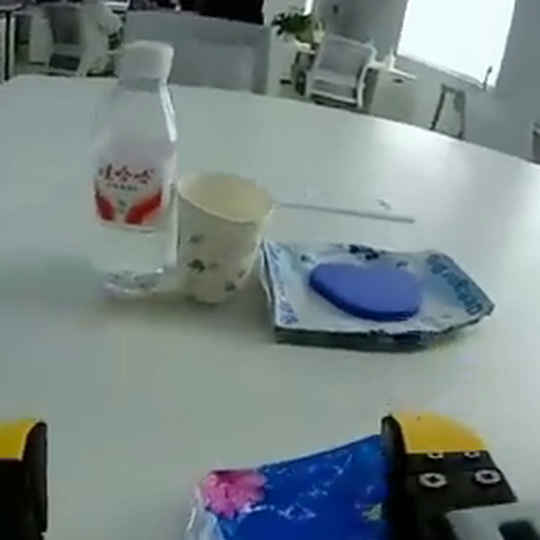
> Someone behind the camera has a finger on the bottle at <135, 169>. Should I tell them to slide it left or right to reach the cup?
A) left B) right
B)
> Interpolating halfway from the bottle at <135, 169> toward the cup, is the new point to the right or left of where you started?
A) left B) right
B)
